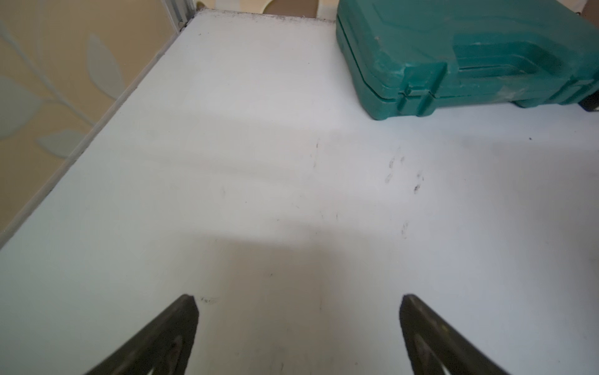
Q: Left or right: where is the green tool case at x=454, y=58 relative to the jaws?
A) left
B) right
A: B)
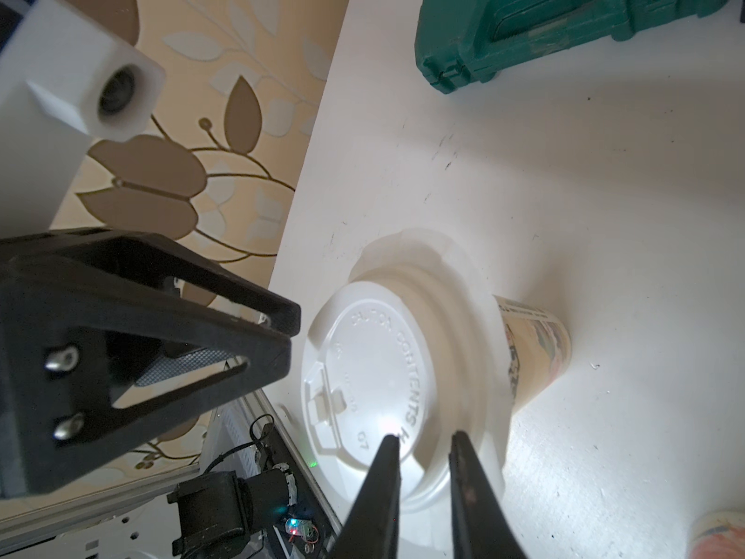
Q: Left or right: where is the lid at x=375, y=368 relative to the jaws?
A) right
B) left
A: B)
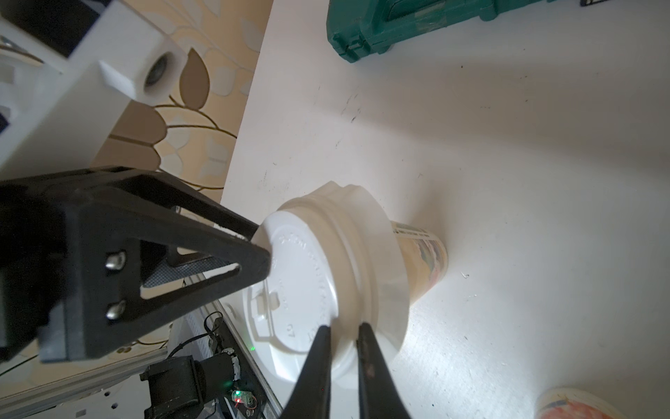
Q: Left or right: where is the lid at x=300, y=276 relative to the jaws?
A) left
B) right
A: A)
